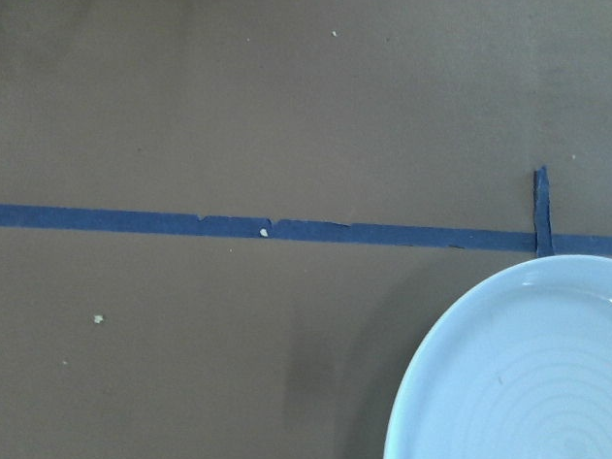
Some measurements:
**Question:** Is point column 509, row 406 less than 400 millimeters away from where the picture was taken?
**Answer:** yes

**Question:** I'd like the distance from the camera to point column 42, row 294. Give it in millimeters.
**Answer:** 185

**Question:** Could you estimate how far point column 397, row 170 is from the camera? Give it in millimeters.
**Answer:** 218

